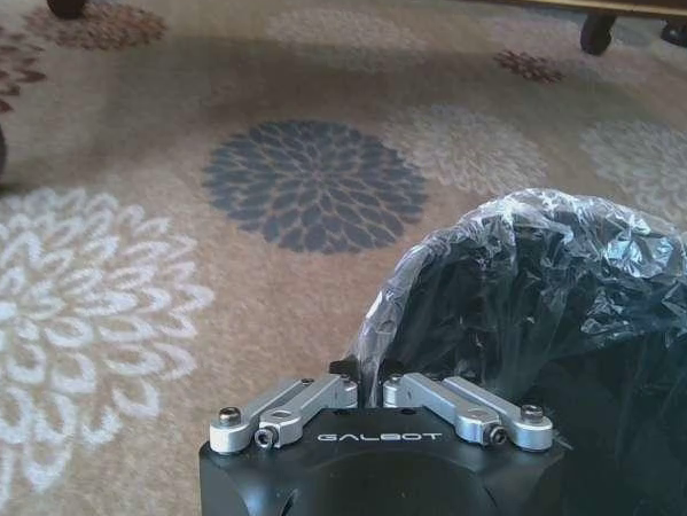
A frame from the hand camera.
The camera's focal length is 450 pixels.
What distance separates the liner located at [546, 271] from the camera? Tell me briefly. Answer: Its depth is about 23.0 centimeters.
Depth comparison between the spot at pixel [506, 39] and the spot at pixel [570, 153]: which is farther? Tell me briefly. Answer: Looks like the spot at pixel [506, 39].
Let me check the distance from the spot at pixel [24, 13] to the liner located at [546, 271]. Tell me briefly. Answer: Approximately 131.3 centimeters.
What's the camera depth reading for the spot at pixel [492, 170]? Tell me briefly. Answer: I'd say 87.4 centimeters.
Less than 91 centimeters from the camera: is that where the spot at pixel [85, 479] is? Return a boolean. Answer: true
